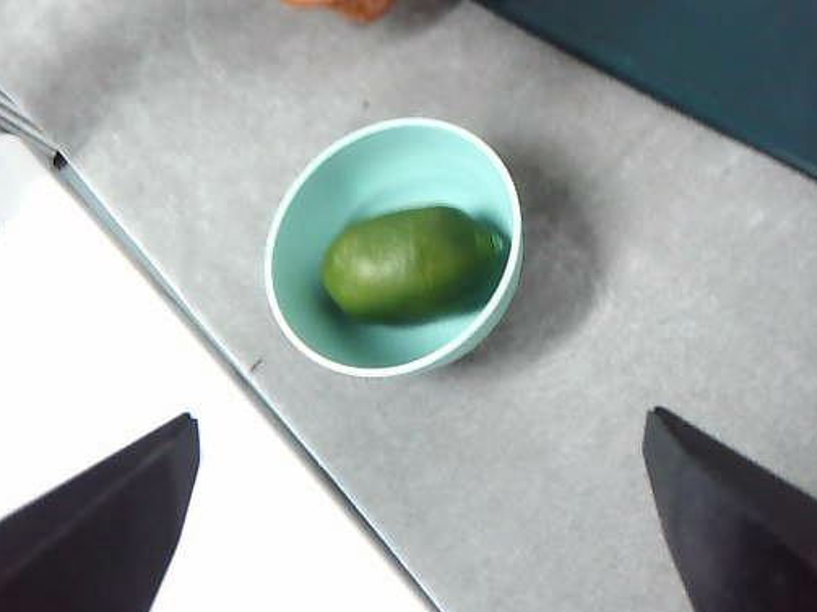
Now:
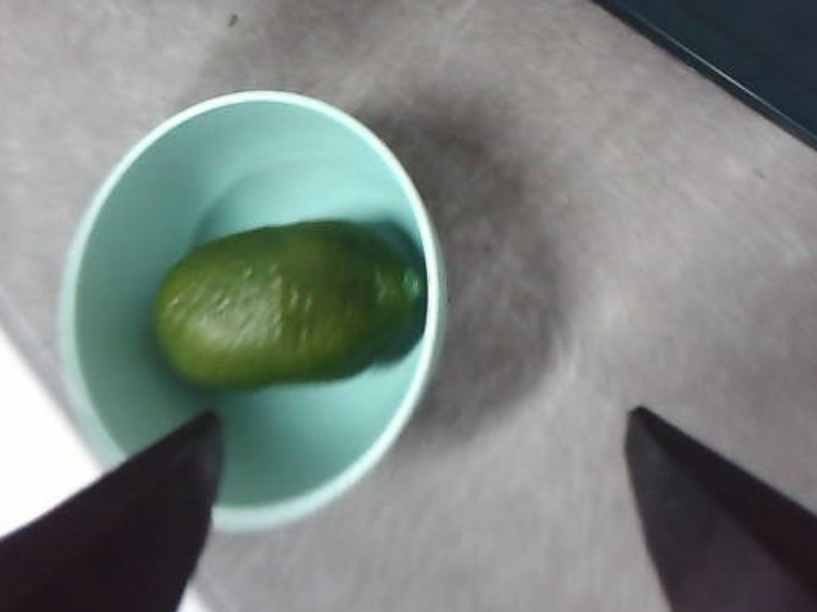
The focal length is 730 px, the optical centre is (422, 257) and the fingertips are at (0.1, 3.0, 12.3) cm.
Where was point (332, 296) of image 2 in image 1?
[447, 241]
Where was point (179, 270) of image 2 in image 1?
[342, 236]
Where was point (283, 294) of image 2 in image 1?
[415, 241]
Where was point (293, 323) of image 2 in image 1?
[423, 257]
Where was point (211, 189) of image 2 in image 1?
[356, 198]
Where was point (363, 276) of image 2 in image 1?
[467, 232]
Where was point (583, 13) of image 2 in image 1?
[606, 85]
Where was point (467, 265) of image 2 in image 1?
[531, 244]
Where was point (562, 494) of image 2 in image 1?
[606, 389]
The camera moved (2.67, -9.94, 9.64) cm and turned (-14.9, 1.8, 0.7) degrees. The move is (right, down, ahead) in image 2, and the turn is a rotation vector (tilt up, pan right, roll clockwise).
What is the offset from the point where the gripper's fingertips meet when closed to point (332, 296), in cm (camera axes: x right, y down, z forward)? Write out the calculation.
In image 1: (447, 241)
Lens distortion: small
With the camera's turn undone = (447, 241) rotated by (14.9, -1.8, -0.7) degrees = (423, 45)
Shift in y = 45 - 296 = -251 px
Pixels from centre = 45 - 257 = -212 px
Depth = (focal length · move down - pixels from centre · move ahead) / shift = (730 · (-9.94) - (-212) · 9.64) / (-251) = (-7256.2 - (-2043.68)) / (-251) = -5212.52 / (-251) = 20.8 cm
Right of the camera = (x - centre x) · depth / focal length = (332 - 422) · 20.8 / 730 = -2.6 cm
Down from the camera = (y - centre y) · depth / focal length = (296 - 257) · 20.8 / 730 = 1.1 cm
Offset = (right, down, depth) - fingertips = (-2.6, 1.1, 20.8) - (0.1, 3.0, 12.3) = (-2.7, -1.9, 8.5) cm
Between the fingers? no
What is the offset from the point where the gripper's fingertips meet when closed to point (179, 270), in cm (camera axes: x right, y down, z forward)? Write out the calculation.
In image 1: (342, 236)
Lens distortion: small
With the camera's turn undone = (342, 236) rotated by (14.9, -1.8, -0.7) degrees = (313, 41)
Shift in y = 41 - 270 = -229 px
Pixels from centre = 41 - 257 = -216 px
Depth = (focal length · move down - pixels from centre · move ahead) / shift = (730 · (-9.94) - (-216) · 9.64) / (-229) = (-7256.2 - (-2082.24)) / (-229) = -5173.96 / (-229) = 22.6 cm
Right of the camera = (x - centre x) · depth / focal length = (179 - 422) · 22.6 / 730 = -7.5 cm
Down from the camera = (y - centre y) · depth / focal length = (270 - 257) · 22.6 / 730 = 0.4 cm
Offset = (right, down, depth) - fingertips = (-7.5, 0.4, 22.6) - (0.1, 3.0, 12.3) = (-7.6, -2.6, 10.3) cm
Between the fingers? no
